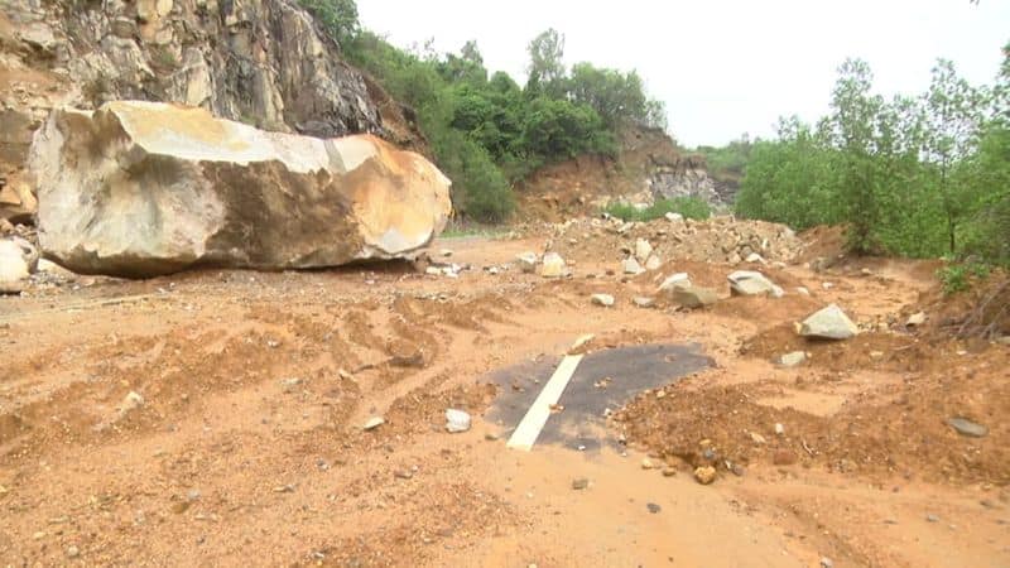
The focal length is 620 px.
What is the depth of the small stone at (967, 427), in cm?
318.2
